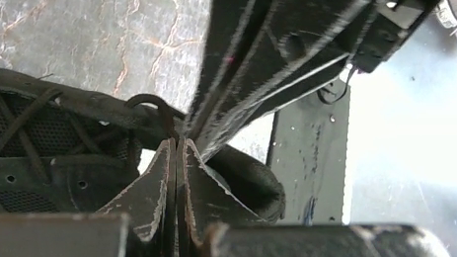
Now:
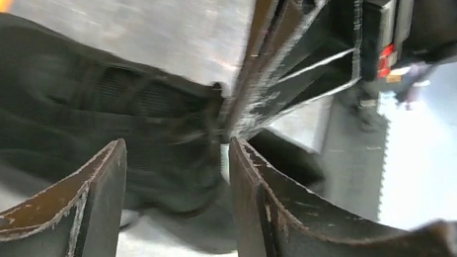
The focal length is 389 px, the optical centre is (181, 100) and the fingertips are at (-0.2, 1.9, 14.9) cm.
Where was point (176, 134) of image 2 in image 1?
[84, 174]
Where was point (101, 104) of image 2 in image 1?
out of view
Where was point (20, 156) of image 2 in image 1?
out of view
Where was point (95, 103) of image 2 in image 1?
out of view
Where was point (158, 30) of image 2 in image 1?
[72, 11]
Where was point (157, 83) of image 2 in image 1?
[52, 107]
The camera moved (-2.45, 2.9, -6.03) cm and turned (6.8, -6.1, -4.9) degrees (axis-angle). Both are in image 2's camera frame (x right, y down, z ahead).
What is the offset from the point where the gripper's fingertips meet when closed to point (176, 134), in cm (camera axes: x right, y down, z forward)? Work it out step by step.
Same point in image 1: (84, 174)
Lens distortion: small
With the camera's turn undone = (84, 174) rotated by (-6.8, 6.1, 4.9) degrees = (117, 214)
Parallax in y = 214 - 134 = 80 px
Pixels from centre = 214 - 100 = 114 px
Depth = (focal length * move down - pixels from centre * move ahead) / parallax = (389 * 2.9 - 114 * (-6.03)) / 80 = (1128.1 - (-687.42)) / 80 = 1815.52 / 80 = 22.7 cm
Right of the camera = (x - centre x) * depth / focal length = (176 - 181) * 22.7 / 389 = -0.3 cm
Down from the camera = (y - centre y) * depth / focal length = (134 - 100) * 22.7 / 389 = 2.0 cm
Offset = (right, down, depth) - fingertips = (-0.3, 2.0, 22.7) - (-0.2, 1.9, 14.9) = (-0.1, 0.1, 7.8) cm
Between the fingers? no
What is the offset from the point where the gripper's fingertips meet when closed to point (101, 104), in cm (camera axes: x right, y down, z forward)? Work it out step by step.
Same point in image 1: out of view, so can't triangulate
Depth ≈ 22.6 cm
Right of the camera = (x - centre x) * depth / focal length = (101 - 181) * 22.6 / 389 = -4.6 cm
Down from the camera = (y - centre y) * depth / focal length = (104 - 100) * 22.6 / 389 = 0.2 cm
Offset = (right, down, depth) - fingertips = (-4.6, 0.2, 22.6) - (-0.2, 1.9, 14.9) = (-4.4, -1.7, 7.7) cm
Between the fingers? no
